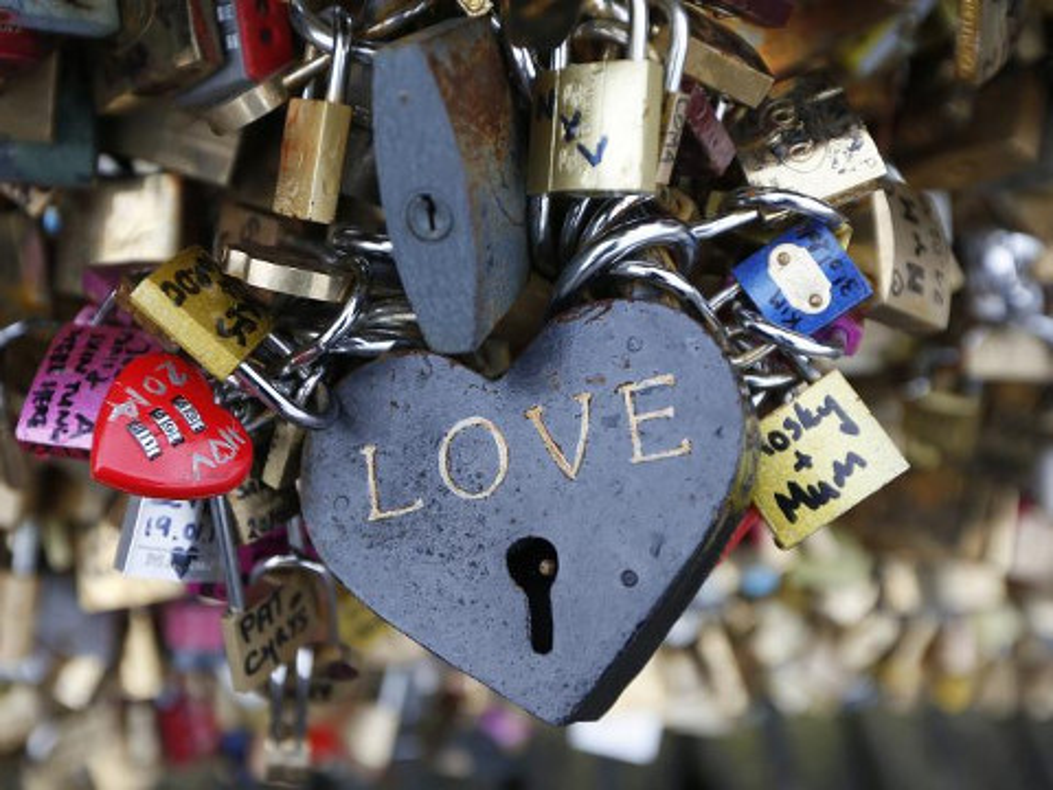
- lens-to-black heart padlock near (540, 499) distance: 46 centimeters
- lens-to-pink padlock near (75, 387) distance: 52 centimeters
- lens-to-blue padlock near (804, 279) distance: 49 centimeters
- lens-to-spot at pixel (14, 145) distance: 55 centimeters
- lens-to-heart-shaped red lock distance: 48 centimeters
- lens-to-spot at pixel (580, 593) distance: 45 centimeters
